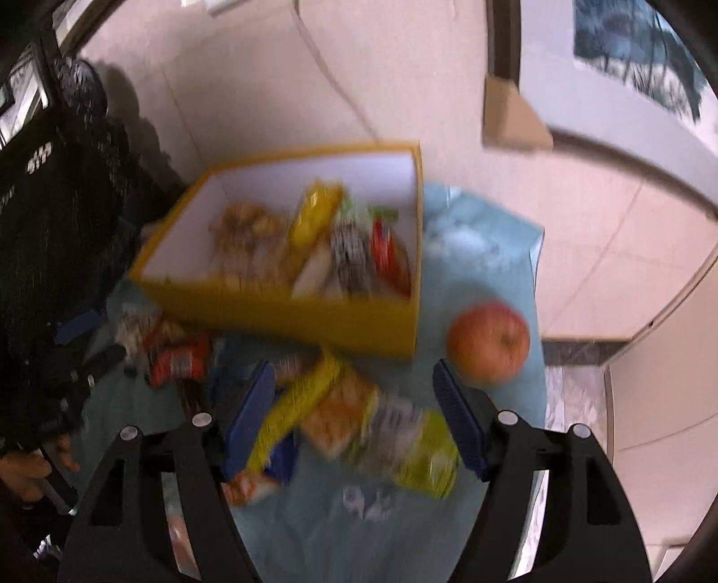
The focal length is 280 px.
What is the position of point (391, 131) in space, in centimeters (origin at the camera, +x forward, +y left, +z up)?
(33.4, -4.8, 22.5)

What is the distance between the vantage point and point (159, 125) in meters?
0.340

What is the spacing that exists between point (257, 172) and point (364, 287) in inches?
9.56

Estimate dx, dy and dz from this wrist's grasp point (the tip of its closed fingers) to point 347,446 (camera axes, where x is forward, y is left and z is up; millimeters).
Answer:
(92, 9, -102)

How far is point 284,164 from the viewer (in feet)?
1.140

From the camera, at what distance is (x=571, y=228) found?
383 millimetres

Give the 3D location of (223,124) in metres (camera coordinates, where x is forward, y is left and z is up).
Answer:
(0.348, 0.215, 0.274)

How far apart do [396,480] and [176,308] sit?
11.85 inches

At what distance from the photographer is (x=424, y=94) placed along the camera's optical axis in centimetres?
27.7

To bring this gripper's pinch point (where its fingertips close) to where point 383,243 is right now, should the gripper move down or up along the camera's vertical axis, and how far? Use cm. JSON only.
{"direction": "up", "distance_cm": 9.2}

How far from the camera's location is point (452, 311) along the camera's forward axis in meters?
0.301

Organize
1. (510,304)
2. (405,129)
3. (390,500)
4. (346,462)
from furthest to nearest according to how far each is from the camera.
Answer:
1. (405,129)
2. (510,304)
3. (346,462)
4. (390,500)

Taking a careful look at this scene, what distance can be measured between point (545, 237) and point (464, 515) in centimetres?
47.0

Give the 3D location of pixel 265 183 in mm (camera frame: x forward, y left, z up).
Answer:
(380, 137, 167)

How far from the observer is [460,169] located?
1.185 ft

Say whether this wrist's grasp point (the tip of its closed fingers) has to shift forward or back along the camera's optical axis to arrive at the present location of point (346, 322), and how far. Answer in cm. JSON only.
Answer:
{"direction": "forward", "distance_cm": 8.3}

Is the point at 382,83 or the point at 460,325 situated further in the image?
the point at 382,83

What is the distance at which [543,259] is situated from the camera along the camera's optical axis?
46.9 cm

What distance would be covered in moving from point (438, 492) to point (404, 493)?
0.102 feet

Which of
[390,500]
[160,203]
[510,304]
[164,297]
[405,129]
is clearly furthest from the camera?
[160,203]

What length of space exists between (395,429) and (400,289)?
0.476 ft

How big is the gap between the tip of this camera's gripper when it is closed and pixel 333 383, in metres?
0.127

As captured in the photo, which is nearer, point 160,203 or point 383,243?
point 383,243

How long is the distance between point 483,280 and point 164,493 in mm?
490

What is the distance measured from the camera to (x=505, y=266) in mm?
321

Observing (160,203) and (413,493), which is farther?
(160,203)

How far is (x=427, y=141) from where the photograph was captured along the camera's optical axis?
0.335 metres
